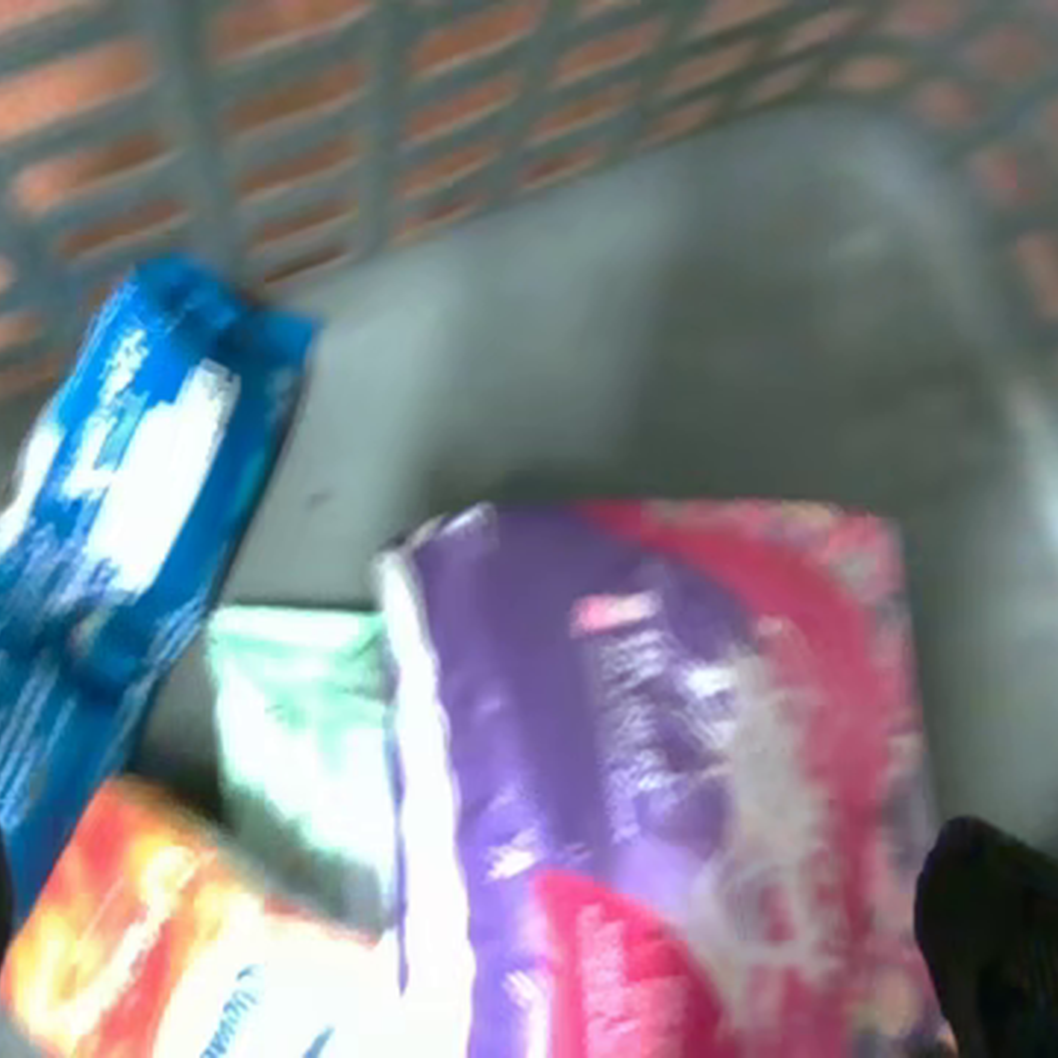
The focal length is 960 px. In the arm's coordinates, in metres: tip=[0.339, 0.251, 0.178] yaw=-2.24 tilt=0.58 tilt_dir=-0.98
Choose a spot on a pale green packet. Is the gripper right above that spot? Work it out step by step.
Pale green packet: pixel (298, 659)
Where the gripper would land: (341, 725)
Offset right in the image ≈ -0.010 m
Offset up in the image ≈ 0.015 m
Image right, in the arm's axes = (cos(yaw), sin(yaw)) = (cos(-2.24), sin(-2.24)) = (-0.620, -0.784)
Image up, in the arm's axes = (-sin(yaw), cos(yaw)) = (0.784, -0.620)
Move = offset right * image right + offset up * image up = -0.010 * (-0.620, -0.784) + 0.015 * (0.784, -0.620) = (0.018, -0.001) m
Goal = tip + move = (0.339, 0.251) + (0.018, -0.001) = (0.357, 0.250) m
Distance to move = sqrt(0.018^2 + (-0.001)^2) = 0.018 m
Lined up (within 0.02 m)? 0.018 < 0.02, so yes
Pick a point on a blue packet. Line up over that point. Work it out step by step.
Blue packet: pixel (77, 583)
Where the gripper would land: (341, 725)
Offset right in the image ≈ -0.062 m
Offset up in the image ≈ 0.033 m
Image right, in the arm's axes = (cos(yaw), sin(yaw)) = (cos(-2.24), sin(-2.24)) = (-0.620, -0.784)
Image up, in the arm's axes = (-sin(yaw), cos(yaw)) = (0.784, -0.620)
Move = offset right * image right + offset up * image up = -0.062 * (-0.620, -0.784) + 0.033 * (0.784, -0.620) = (0.064, 0.028) m
Goal = tip + move = (0.339, 0.251) + (0.064, 0.028) = (0.403, 0.279) m
Distance to move = sqrt(0.064^2 + 0.028^2) = 0.070 m
Lined up already (within 0.02 m)? 0.070 >= 0.02, so no
